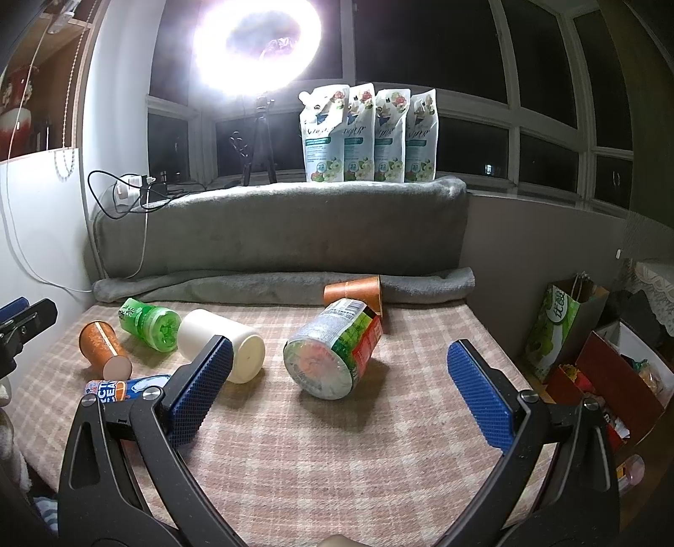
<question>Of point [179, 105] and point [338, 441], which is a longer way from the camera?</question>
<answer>Point [179, 105]</answer>
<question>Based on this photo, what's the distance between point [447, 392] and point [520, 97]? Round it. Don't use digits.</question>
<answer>One hundred fifty-two centimetres</answer>
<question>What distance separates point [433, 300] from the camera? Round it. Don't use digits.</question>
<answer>Forty-one centimetres</answer>
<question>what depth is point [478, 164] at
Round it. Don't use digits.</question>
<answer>One hundred eleven centimetres</answer>
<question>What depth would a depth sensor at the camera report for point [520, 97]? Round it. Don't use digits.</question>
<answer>Ninety-one centimetres</answer>
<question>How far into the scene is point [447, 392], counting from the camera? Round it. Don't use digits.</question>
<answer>Twenty-five centimetres</answer>
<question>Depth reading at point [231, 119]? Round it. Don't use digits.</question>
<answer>One hundred two centimetres</answer>
